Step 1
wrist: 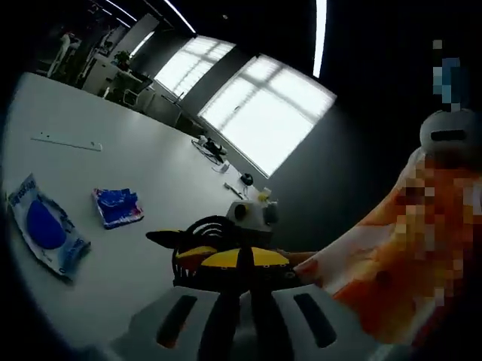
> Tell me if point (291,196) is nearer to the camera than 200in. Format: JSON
{"result": true}
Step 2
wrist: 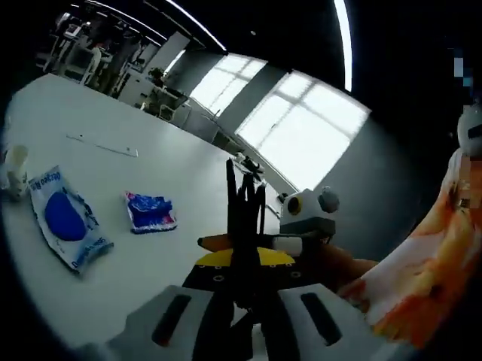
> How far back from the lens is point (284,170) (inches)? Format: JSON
{"result_in": 96.3}
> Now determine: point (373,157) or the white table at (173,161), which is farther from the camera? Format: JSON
{"result": "point (373,157)"}
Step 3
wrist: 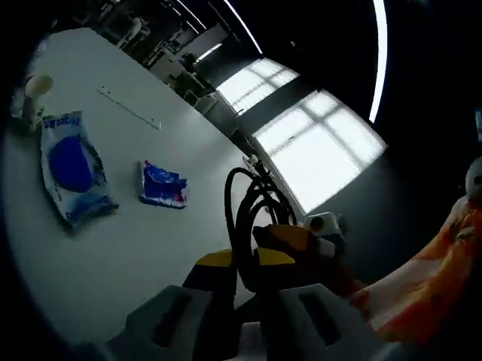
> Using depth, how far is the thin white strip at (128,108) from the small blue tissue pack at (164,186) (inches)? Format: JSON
{"result_in": 11.8}
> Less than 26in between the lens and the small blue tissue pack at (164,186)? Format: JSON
{"result": true}
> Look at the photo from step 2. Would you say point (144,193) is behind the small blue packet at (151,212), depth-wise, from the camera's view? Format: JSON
{"result": true}
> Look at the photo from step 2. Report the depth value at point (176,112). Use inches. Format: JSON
{"result_in": 109.6}
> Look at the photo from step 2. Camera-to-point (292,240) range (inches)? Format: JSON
{"result_in": 5.6}
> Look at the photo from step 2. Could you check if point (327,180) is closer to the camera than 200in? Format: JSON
{"result": true}
